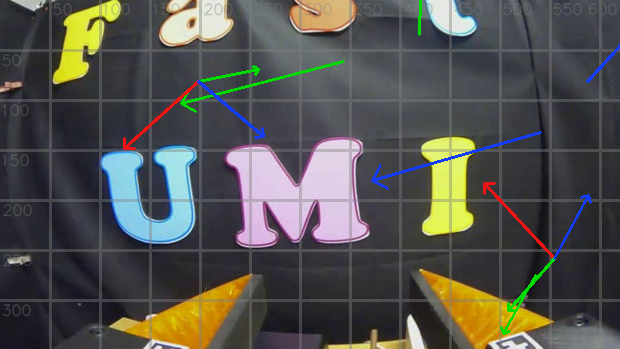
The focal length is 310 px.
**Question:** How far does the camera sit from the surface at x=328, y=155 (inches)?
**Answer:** Around 33.7 inches.

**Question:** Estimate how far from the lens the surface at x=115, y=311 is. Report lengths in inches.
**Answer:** Around 34.8 inches.

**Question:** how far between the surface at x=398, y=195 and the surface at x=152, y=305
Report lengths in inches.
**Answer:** Around 36.1 inches.

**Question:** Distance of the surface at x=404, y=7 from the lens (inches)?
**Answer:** Around 32.5 inches.

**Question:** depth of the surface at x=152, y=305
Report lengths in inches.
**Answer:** Around 35.0 inches.

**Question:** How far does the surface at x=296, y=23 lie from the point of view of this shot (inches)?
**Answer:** Around 33.0 inches.

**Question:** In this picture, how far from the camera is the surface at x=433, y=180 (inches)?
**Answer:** Around 33.6 inches.

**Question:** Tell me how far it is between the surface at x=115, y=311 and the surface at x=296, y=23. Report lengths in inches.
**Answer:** Around 51.4 inches.

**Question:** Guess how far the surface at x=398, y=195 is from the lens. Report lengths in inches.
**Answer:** Around 33.8 inches.

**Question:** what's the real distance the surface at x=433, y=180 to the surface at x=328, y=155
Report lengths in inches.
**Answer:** Around 12.5 inches.

